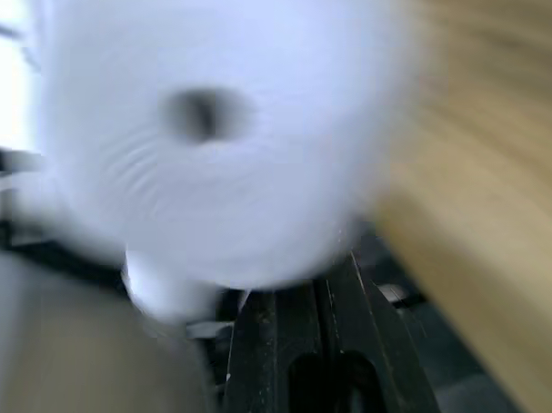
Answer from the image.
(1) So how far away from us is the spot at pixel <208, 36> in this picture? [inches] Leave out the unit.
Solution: 2.3
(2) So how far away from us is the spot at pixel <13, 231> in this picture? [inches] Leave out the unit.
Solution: 11.2
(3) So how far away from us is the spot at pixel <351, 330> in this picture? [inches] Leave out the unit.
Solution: 2.4
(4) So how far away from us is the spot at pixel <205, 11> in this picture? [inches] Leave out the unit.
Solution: 2.2
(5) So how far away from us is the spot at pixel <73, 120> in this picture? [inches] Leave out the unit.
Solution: 2.5
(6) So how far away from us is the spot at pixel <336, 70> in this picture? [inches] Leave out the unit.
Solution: 2.4
